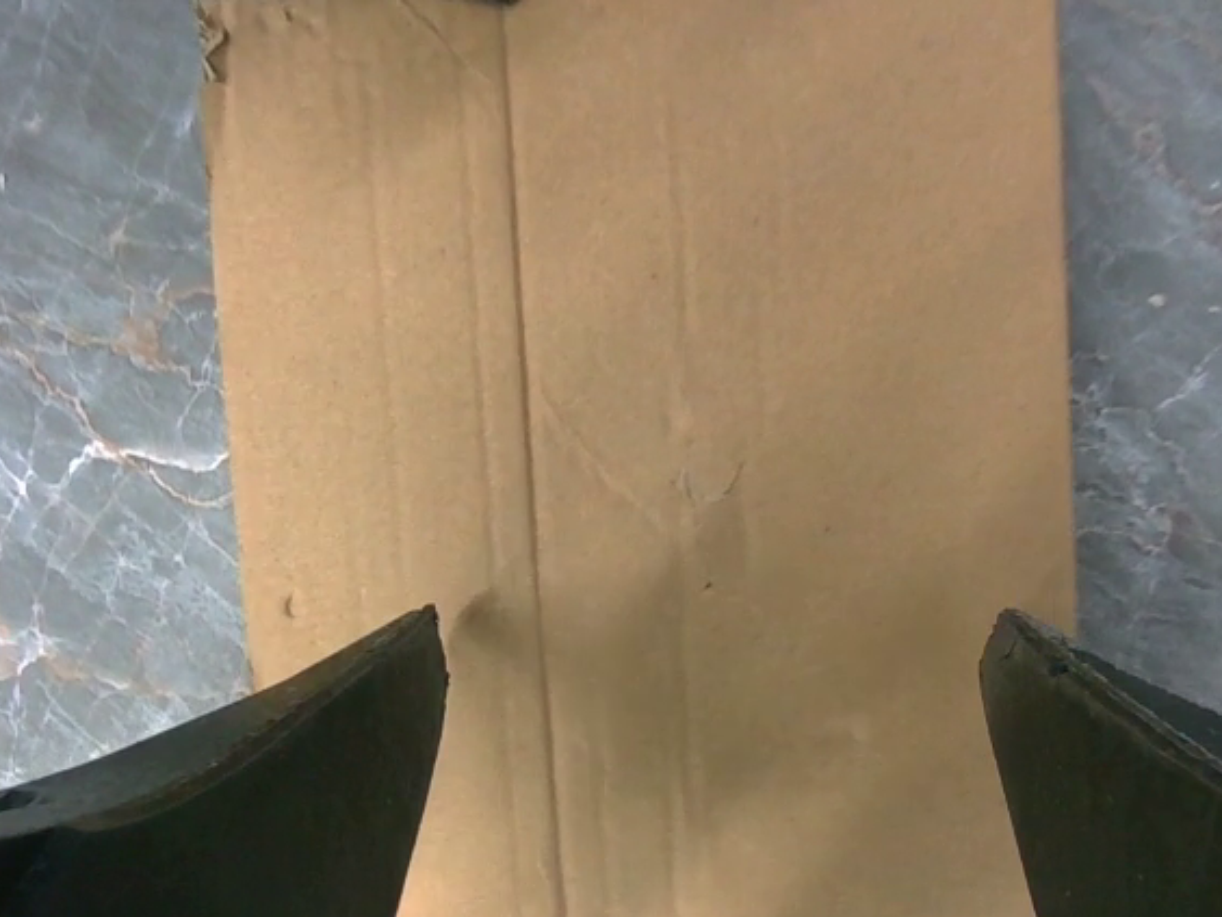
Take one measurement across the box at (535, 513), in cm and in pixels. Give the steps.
True size ≈ 14.0 cm
Endpoints: (239, 523), (1066, 496)
Size in the image = √((1066 − 239)² + (523 − 496)²) = 827 px
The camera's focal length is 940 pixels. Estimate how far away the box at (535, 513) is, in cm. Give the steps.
Distance from the camera = focal length × true size / size in the image = 940 × 14.0 / 827 = 15.9 cm
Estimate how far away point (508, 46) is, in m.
0.150
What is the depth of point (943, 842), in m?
0.159
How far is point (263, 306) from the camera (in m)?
0.157
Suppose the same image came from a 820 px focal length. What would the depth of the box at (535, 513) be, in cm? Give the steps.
Distance from the camera = focal length × true size / size in the image = 820 × 14.0 / 827 = 13.9 cm
